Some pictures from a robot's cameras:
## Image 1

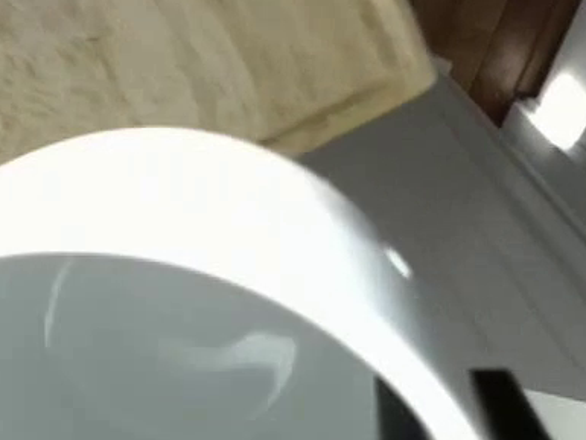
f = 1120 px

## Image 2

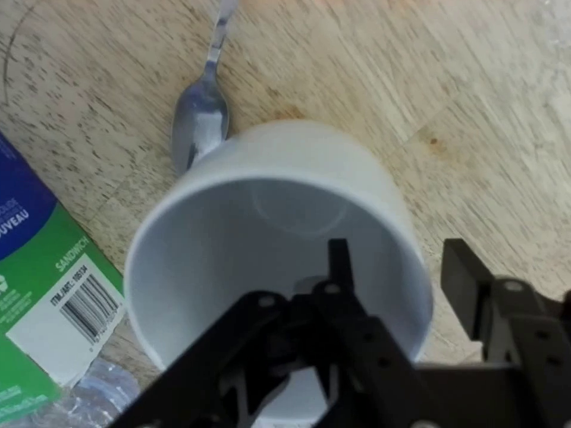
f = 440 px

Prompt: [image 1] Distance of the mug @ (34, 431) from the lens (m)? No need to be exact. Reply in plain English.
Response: 0.21 m from the camera.

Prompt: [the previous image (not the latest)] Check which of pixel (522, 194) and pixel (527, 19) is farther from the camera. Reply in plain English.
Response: Pixel (527, 19), it's more distant.

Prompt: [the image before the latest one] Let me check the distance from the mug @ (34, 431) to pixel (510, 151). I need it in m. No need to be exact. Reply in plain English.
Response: approx 0.94 m

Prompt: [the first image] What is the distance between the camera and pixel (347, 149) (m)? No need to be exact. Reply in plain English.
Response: Looks like 0.99 m.

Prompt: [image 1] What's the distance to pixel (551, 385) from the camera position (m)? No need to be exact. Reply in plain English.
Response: 0.69 m or so.

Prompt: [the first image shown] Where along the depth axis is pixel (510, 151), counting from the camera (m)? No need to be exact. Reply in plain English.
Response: 1.11 m or so.

